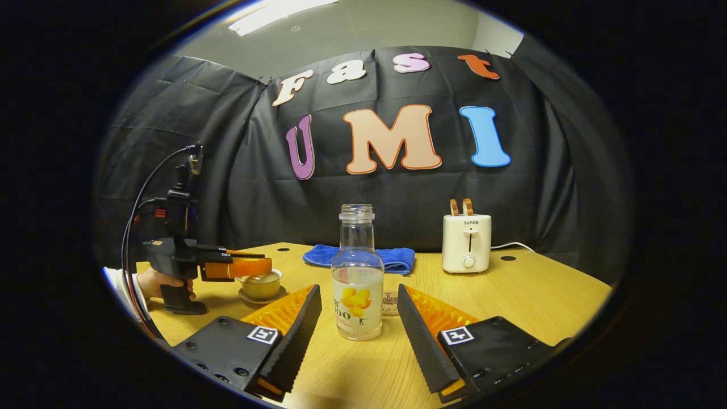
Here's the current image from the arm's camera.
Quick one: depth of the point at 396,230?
Approx. 67.3 cm.
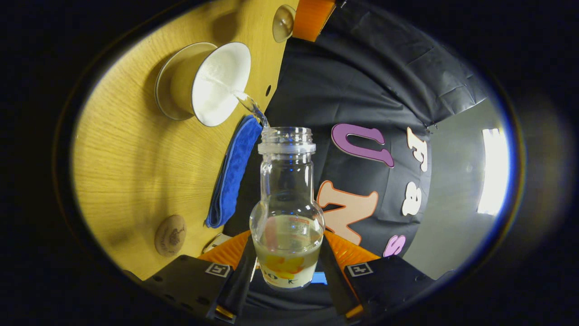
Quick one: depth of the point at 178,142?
Approx. 15.4 cm.
